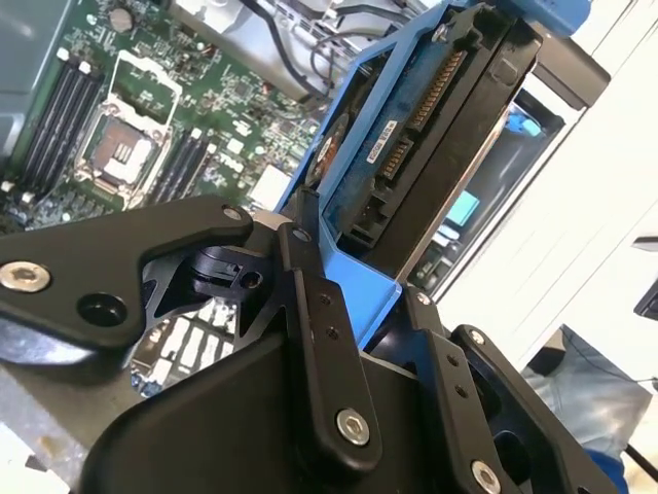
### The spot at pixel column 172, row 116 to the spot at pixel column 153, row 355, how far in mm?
252

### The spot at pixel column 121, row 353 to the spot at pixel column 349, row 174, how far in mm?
112

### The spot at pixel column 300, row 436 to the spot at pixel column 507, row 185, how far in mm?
336

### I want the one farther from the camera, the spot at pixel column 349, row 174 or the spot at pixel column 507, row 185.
spot at pixel column 507, row 185

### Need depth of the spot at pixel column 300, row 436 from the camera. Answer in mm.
66

